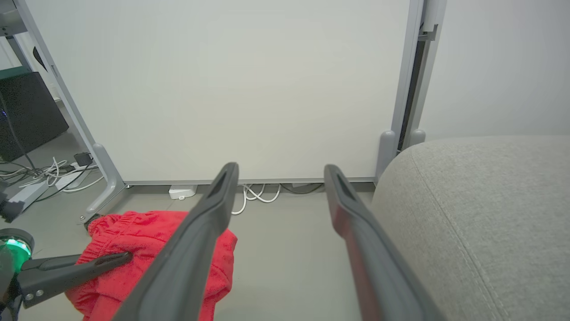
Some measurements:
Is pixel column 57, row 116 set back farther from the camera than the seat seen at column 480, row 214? yep
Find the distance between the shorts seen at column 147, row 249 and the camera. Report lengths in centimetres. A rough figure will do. 21 centimetres
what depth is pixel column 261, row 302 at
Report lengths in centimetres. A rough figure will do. 49 centimetres
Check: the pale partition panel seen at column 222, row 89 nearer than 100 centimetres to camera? yep
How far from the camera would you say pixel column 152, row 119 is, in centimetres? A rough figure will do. 67 centimetres
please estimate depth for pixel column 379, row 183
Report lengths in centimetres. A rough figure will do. 41 centimetres
